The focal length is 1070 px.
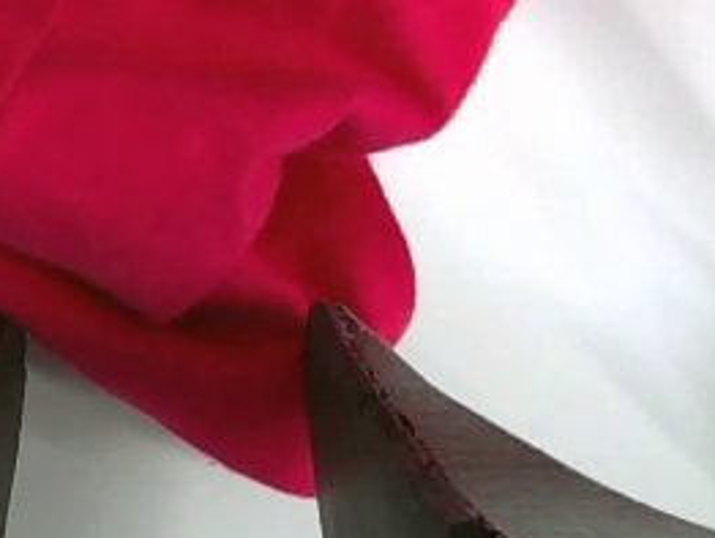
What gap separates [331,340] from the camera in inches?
5.32

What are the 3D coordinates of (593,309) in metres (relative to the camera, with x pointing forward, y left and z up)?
(0.265, -0.054, -0.009)

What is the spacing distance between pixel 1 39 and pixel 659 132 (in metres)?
0.224

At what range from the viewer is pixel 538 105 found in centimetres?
26.0

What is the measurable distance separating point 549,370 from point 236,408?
116mm

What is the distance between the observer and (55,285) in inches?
5.21

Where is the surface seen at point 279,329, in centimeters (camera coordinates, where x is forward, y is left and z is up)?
(14.9, 1.1, -0.8)

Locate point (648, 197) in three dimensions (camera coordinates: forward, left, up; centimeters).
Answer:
(29.1, -7.3, 1.9)

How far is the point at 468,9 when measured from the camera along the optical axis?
0.484 ft

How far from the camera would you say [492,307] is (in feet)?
0.776

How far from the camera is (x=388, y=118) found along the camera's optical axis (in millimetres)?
141

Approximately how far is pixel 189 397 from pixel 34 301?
0.026m

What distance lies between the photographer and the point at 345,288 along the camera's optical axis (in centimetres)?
15.3

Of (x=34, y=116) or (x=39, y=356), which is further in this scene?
(x=39, y=356)

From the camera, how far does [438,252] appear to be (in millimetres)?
226

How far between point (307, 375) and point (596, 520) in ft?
0.246

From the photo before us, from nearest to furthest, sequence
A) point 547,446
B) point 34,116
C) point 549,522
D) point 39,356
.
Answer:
point 549,522
point 34,116
point 39,356
point 547,446

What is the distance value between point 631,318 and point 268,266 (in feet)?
0.506

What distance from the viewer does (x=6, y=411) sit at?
134mm

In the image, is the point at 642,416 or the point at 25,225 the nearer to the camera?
the point at 25,225

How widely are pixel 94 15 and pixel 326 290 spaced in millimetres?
53

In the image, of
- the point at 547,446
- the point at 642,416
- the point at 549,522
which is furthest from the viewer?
the point at 642,416

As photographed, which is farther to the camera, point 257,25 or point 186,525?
point 186,525
